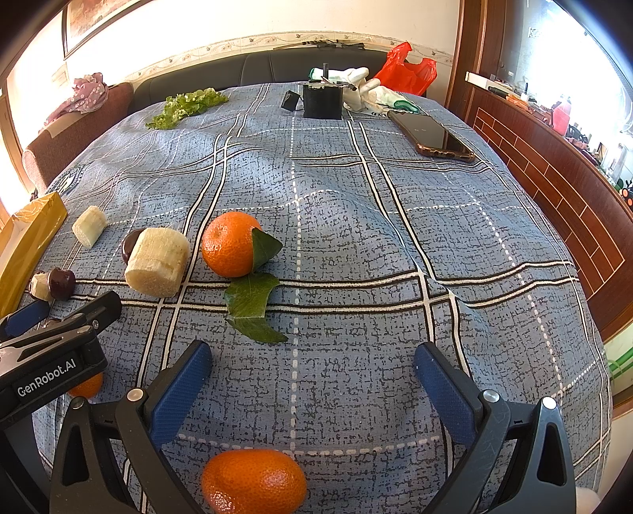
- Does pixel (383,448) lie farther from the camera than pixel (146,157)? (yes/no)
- no
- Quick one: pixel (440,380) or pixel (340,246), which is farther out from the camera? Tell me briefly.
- In this photo, of pixel (340,246) and pixel (440,380), the more distant one is pixel (340,246).
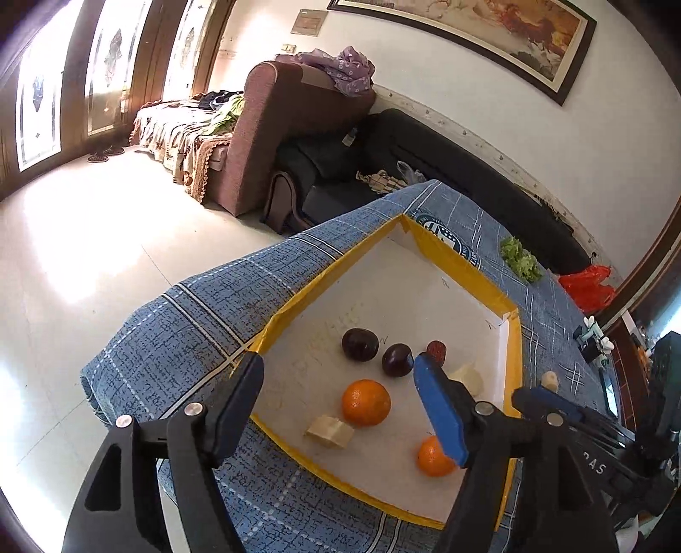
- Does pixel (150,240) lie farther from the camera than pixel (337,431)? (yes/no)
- yes
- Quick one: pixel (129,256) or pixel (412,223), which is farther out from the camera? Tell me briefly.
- In this photo, of pixel (412,223) and pixel (129,256), the more distant one is pixel (129,256).
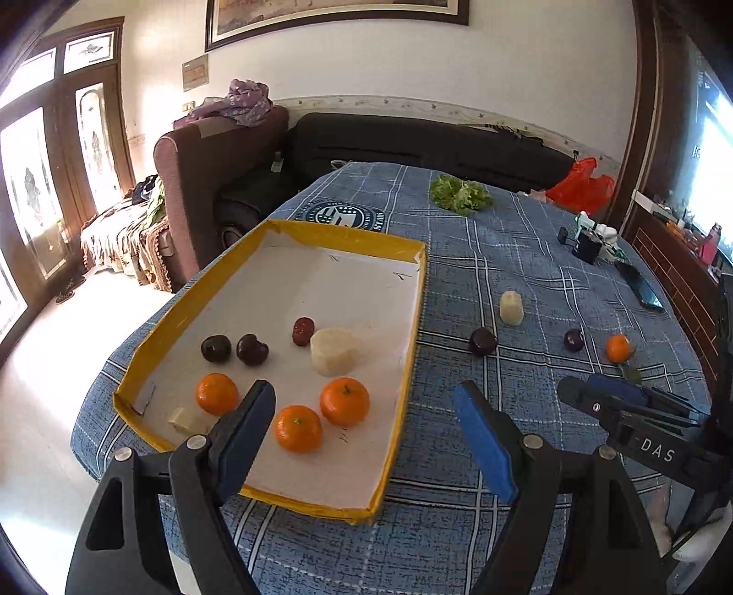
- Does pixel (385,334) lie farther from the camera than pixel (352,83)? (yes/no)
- no
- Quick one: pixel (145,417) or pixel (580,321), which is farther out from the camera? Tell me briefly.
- In this photo, of pixel (580,321) and pixel (145,417), the more distant one is pixel (580,321).
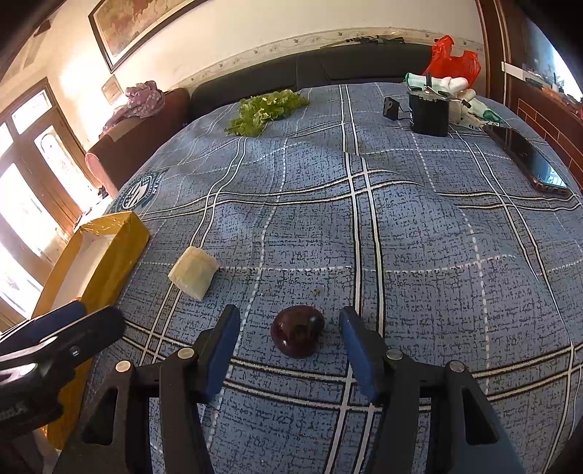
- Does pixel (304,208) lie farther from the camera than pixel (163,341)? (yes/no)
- yes
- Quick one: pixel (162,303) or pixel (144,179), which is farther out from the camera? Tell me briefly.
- In this photo, of pixel (144,179) and pixel (162,303), the more distant one is pixel (144,179).
